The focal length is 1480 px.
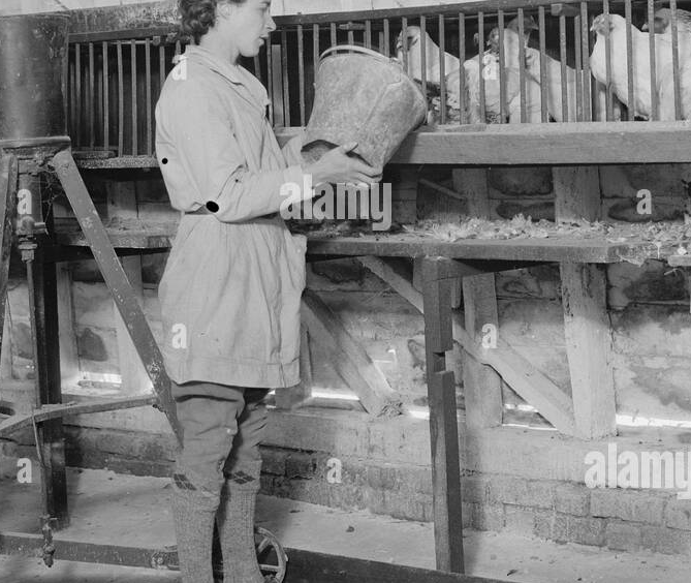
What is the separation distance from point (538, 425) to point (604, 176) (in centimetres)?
94

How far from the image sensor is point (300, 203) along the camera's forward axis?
3951 millimetres

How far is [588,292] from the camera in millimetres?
5074

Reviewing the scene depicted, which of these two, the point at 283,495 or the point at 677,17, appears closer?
the point at 677,17

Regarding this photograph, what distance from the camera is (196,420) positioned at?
159 inches

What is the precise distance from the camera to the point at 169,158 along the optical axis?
4.00m

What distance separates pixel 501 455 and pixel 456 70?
56.3 inches

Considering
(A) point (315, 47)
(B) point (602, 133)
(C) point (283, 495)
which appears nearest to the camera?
(B) point (602, 133)

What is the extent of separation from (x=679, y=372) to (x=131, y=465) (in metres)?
2.40

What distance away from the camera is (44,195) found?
4609 millimetres

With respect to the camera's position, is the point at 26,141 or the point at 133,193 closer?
the point at 26,141

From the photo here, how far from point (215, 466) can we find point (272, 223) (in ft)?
2.24

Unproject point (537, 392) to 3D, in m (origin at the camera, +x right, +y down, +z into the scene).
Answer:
(0.67, 0.35, 5.20)

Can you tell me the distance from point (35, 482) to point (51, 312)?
0.98 meters

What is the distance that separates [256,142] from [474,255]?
2.27ft

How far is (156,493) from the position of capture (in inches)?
233

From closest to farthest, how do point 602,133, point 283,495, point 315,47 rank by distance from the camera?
point 602,133
point 315,47
point 283,495

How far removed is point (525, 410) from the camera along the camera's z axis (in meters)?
5.37

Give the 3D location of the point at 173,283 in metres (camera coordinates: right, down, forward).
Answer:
(-0.47, -0.02, 4.03)

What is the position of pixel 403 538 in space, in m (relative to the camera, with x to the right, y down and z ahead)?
(0.20, 0.86, 5.21)

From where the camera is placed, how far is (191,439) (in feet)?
13.3

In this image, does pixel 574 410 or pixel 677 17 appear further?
pixel 574 410

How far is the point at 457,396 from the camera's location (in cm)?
534
